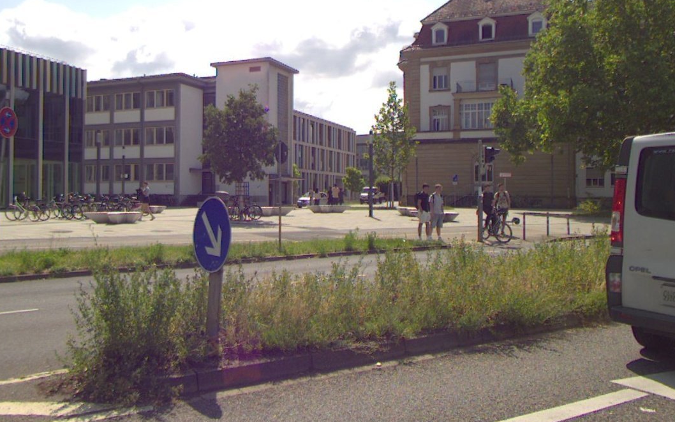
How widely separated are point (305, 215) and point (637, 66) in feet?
74.2

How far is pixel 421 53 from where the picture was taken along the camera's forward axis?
6333cm

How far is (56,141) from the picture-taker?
140 feet

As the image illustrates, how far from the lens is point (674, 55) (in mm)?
46132

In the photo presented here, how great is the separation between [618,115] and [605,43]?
232 inches

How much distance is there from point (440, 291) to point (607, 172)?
5.81 ft

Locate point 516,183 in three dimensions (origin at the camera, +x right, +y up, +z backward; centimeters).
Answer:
(1555, 238, -5764)

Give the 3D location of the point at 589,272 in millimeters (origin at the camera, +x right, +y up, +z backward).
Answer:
(2131, -496, -5724)

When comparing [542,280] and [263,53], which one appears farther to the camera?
[263,53]

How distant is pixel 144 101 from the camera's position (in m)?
55.7

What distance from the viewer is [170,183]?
54.6 metres

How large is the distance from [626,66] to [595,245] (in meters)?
35.7

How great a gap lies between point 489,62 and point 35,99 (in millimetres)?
41203

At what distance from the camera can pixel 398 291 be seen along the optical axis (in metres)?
6.42

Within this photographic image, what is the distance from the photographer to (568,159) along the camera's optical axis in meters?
56.4

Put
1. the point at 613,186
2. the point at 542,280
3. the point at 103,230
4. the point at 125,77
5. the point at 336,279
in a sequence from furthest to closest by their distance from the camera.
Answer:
1. the point at 125,77
2. the point at 103,230
3. the point at 542,280
4. the point at 336,279
5. the point at 613,186

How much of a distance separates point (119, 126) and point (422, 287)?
178 feet

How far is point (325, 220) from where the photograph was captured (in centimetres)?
2580

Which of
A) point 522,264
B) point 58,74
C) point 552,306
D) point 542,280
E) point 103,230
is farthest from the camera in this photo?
point 58,74

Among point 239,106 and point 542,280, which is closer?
point 542,280

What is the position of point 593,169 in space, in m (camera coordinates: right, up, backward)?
(2.16, 0.35, -5.66)

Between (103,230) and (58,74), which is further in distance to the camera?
(58,74)

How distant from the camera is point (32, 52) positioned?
39894 mm
